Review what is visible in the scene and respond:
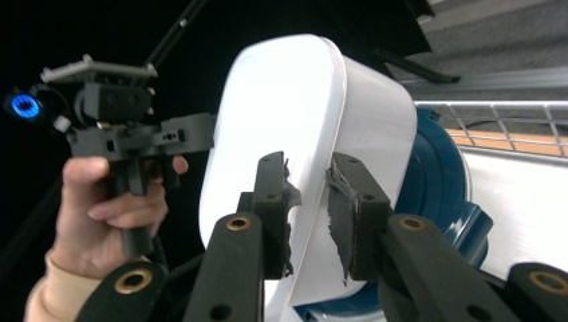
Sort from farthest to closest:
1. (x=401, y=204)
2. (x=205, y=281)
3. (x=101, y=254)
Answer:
(x=101, y=254) → (x=401, y=204) → (x=205, y=281)

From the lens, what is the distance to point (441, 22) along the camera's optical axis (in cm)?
149.1

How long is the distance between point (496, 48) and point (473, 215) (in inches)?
54.87

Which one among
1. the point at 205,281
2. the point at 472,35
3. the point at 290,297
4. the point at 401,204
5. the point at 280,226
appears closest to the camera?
the point at 205,281

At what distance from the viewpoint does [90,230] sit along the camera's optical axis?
0.234 m

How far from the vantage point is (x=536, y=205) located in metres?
0.177

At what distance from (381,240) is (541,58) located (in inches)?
53.59

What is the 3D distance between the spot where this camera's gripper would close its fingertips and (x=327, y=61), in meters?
0.047

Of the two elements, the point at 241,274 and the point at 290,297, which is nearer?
the point at 241,274

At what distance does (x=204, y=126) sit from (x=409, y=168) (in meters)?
0.130

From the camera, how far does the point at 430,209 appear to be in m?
0.154

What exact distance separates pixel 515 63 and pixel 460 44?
0.301 m

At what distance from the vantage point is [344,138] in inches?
4.95

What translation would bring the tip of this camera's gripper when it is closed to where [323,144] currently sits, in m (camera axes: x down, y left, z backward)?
(-0.013, -0.007, -0.001)

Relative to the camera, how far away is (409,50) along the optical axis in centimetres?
133.7

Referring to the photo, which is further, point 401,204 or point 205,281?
point 401,204

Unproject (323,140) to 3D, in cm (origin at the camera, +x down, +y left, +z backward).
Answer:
(-0.8, -1.6, -11.3)

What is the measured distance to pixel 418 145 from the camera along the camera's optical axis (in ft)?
0.578

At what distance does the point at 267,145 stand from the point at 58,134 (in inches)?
41.79

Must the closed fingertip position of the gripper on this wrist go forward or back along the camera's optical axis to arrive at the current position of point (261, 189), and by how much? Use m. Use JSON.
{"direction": "back", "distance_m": 0.028}

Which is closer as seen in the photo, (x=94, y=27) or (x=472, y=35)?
(x=94, y=27)

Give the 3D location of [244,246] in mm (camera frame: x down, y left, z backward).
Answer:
(18, 8, -62)

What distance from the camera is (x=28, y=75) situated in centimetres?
88.7

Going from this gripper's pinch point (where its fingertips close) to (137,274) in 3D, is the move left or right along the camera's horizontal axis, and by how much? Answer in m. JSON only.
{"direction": "left", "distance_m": 0.038}

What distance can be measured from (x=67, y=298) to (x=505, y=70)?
1427 millimetres

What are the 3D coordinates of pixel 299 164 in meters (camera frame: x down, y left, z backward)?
(0.001, -0.006, -0.118)

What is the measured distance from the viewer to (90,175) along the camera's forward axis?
0.199 meters
